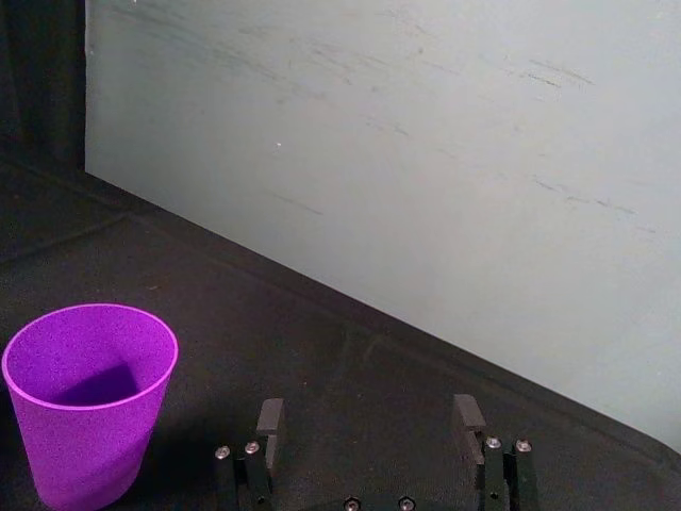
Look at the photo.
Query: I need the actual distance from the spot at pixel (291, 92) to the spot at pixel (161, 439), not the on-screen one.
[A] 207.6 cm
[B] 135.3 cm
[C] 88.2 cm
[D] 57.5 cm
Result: [D]
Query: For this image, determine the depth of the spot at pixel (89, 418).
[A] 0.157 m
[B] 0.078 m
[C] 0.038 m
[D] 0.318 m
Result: [A]
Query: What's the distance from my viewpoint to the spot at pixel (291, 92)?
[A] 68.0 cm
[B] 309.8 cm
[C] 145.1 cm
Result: [A]
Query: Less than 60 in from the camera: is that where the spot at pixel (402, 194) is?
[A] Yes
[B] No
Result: [A]
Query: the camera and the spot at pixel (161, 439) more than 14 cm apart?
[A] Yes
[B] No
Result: [A]
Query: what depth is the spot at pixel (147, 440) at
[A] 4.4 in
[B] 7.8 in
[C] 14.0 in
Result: [B]
